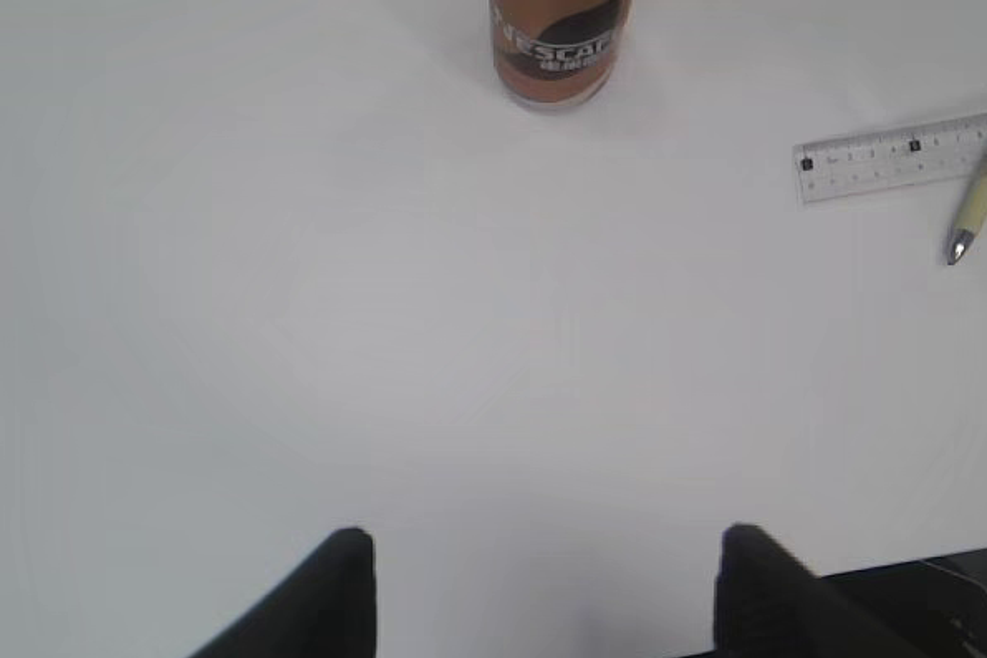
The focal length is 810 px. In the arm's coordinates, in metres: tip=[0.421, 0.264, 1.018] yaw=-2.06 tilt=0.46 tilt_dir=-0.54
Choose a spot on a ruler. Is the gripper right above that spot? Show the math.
Ruler: at (944, 149)
Where the gripper would land: (524, 487)
Gap right in the picture ≈ 0.198 m
Gap up in the picture ≈ 0.161 m
Picture right, in the arm's axes = (cos(yaw), sin(yaw)) = (cos(-2.06), sin(-2.06)) = (-0.470, -0.883)
Picture up, in the arm's axes = (-sin(yaw), cos(yaw)) = (0.883, -0.470)
Move = gap right × picture right + gap up × picture up = 0.198 × (-0.470, -0.883) + 0.161 × (0.883, -0.470) = (0.049, -0.251) m
New position = tip + move = (0.421, 0.264) + (0.049, -0.251) = (0.470, 0.013) m
Length of the move = √(0.049² + (-0.251)²) = 0.256 m
Lined up (within 0.02 m)? 0.256 ≥ 0.02, so no
